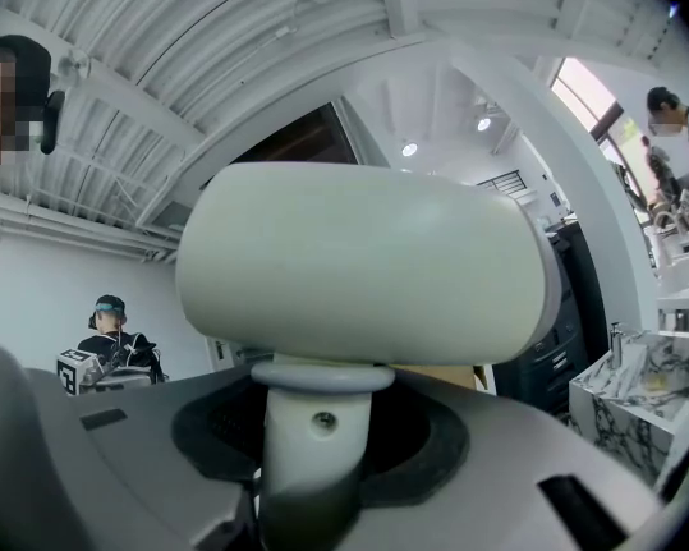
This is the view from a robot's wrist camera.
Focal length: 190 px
- the hair dryer at (366, 265) camera distance: 5.3 cm
- point (377, 197) depth from viewpoint: 5.7 cm
- point (225, 109) depth: 99.2 cm
- 3D distance between point (150, 272) and the hair dryer at (366, 265): 298.4 cm
- z offset point (150, 272) from point (262, 152): 33.6 cm
- point (359, 156) observed depth: 173.8 cm
- lens-to-point (263, 178) distance: 5.8 cm
